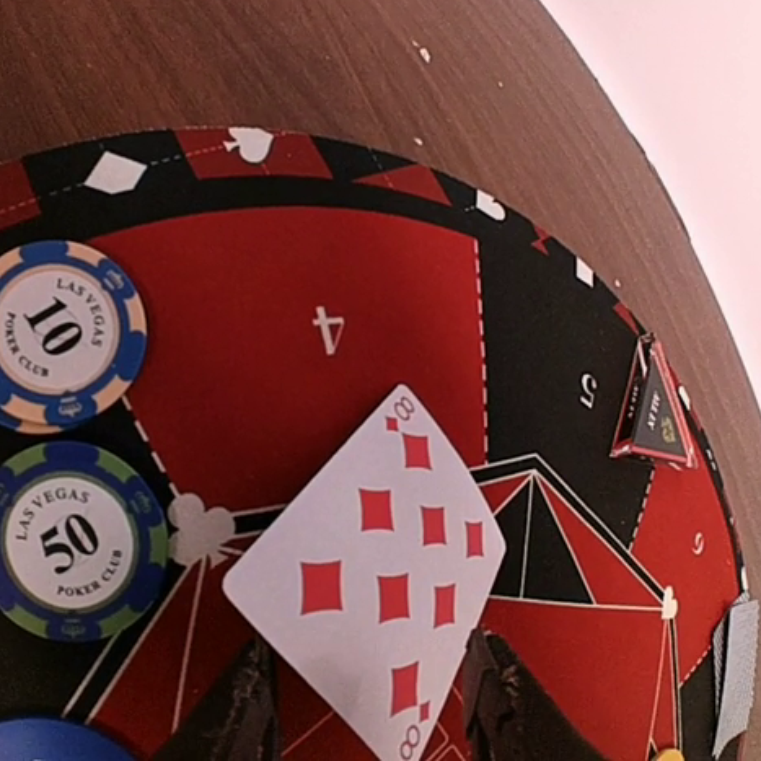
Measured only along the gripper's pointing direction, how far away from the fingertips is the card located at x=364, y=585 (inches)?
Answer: approx. 0.8 in
